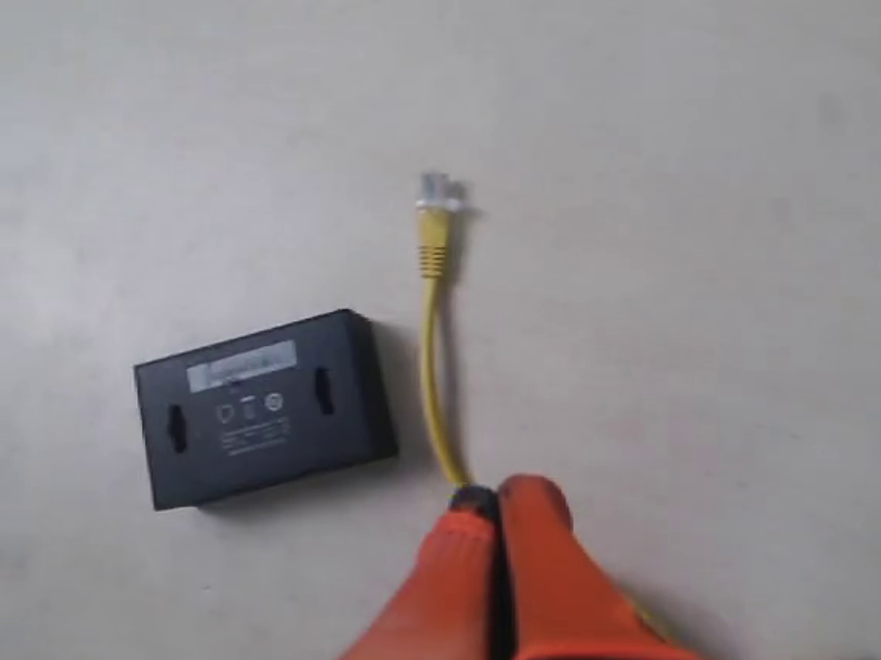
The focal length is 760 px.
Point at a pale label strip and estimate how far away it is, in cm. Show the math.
Pixel: (241, 364)
Edges: (187, 380), (296, 351)
Apparent size = √((296 - 187)² + (380 - 351)²) = 113 px
Actual size ≈ 4.1 cm
Distance from the camera = focal length × actual size / apparent size = 760 × 4.1 / 113 = 27.6 cm
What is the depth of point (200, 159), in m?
0.315
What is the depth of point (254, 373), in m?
0.266
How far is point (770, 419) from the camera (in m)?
0.254
